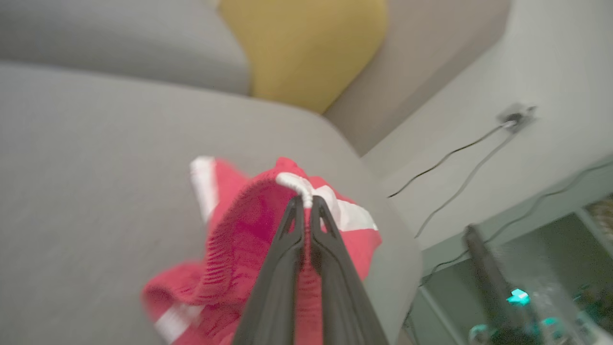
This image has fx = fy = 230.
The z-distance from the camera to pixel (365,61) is 77 centimetres.
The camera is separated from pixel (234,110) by 41 centimetres.
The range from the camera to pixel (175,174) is 25 centimetres.
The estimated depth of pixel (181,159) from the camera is 27 centimetres.
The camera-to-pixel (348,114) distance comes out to 90 centimetres.
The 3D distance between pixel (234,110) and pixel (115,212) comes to 27 centimetres.
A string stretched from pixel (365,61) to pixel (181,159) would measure 71 centimetres.
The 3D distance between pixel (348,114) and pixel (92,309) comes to 88 centimetres.
